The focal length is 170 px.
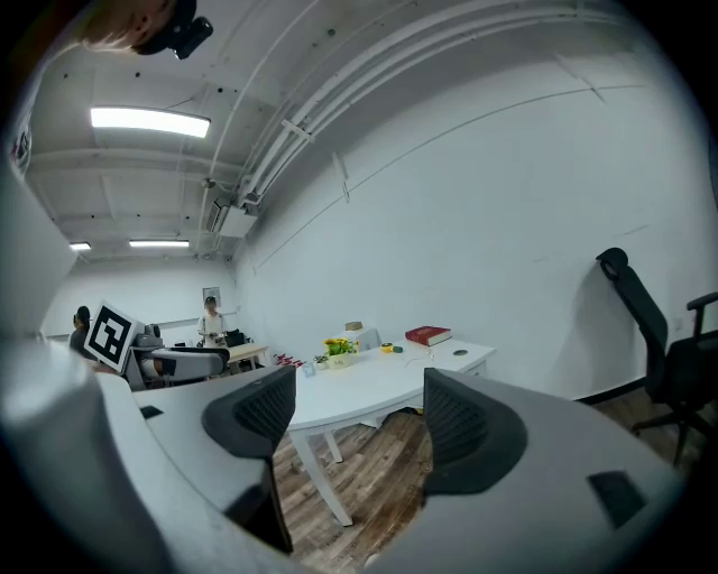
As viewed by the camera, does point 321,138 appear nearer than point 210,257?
Yes

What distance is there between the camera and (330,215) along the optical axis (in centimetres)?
176.0

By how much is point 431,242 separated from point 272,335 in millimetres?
3138

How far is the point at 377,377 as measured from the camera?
2.272ft

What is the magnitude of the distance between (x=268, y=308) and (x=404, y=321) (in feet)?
8.613

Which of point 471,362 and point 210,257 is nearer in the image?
point 471,362

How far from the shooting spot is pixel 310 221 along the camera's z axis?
77.90 inches

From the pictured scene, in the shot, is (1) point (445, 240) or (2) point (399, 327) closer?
(1) point (445, 240)

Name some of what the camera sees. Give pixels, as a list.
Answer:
- strip light (149, 121)

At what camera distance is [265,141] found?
1.507 metres

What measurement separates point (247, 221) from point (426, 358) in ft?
10.957

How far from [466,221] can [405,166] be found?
67.1 centimetres

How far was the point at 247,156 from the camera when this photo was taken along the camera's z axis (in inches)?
71.03

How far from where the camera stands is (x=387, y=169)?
1.296 m

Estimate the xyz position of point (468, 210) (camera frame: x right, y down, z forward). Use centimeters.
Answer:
(73.1, -50.0, 96.2)

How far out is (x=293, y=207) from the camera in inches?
85.70

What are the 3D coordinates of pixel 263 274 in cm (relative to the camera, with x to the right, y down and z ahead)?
(-180.0, -21.2, 297.1)

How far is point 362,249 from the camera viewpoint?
5.044ft
